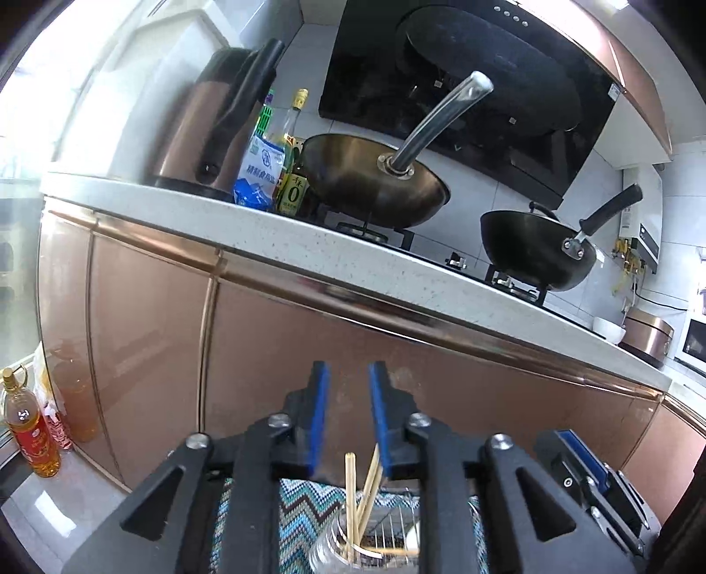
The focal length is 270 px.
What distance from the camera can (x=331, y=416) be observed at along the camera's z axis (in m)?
0.310

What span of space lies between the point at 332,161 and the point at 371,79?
0.435 meters

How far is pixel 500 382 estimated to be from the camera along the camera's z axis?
0.299 m

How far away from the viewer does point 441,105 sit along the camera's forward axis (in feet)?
0.803

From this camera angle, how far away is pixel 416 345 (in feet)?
0.944

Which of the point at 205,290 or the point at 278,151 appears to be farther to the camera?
the point at 278,151

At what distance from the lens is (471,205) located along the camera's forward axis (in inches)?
31.70

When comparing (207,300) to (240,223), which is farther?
(207,300)

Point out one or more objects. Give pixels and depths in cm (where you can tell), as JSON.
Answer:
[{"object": "zigzag-patterned cloth", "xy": [304, 503], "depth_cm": 28.5}, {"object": "clear glass jar", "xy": [328, 553]}, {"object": "oil bottle", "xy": [31, 432]}]

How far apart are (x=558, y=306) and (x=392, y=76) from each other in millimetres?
1027

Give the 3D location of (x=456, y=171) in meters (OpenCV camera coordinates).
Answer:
(0.356, -0.415, 0.783)

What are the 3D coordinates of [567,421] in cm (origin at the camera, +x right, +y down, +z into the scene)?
(37.9, 21.6, 31.9)

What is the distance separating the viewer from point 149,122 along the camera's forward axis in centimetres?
26.7

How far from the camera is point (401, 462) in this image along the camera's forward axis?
0.223 feet

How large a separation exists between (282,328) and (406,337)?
0.440 feet

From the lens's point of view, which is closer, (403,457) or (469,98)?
(403,457)

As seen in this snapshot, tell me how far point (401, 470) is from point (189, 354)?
1.043 ft

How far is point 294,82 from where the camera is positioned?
2.370 ft
